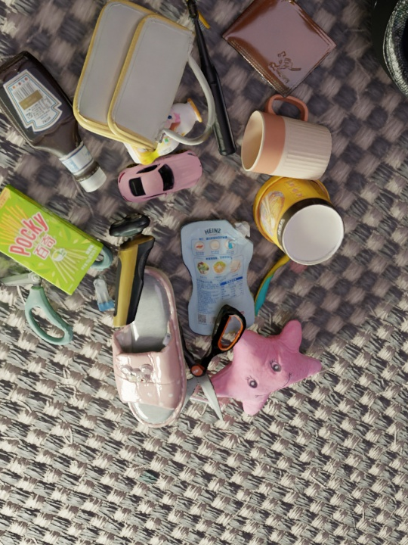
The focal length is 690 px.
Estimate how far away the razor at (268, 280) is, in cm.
109.9
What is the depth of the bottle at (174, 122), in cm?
93.9
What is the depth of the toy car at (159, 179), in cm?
98.2
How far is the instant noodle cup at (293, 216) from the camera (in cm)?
101.5
